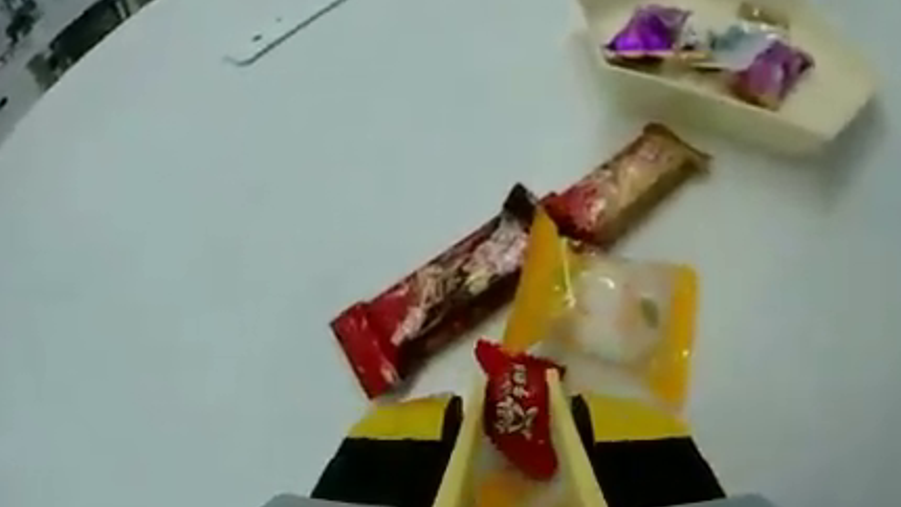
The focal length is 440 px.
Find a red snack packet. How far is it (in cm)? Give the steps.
Pixel: (386, 334)
Opposite edges: (428, 265), (472, 326)
Size in the image = sqrt((472 - 428)^2 + (326 - 265)^2) = 75 px
Real size ≈ 2.7 cm
Depth = focal length * real size / size in the image = 440 * 2.7 / 75 = 15.8 cm
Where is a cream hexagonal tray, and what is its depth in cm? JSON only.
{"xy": [690, 99], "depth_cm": 19.2}
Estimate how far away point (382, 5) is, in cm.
34.6
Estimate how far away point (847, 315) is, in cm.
14.2
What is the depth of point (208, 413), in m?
0.14
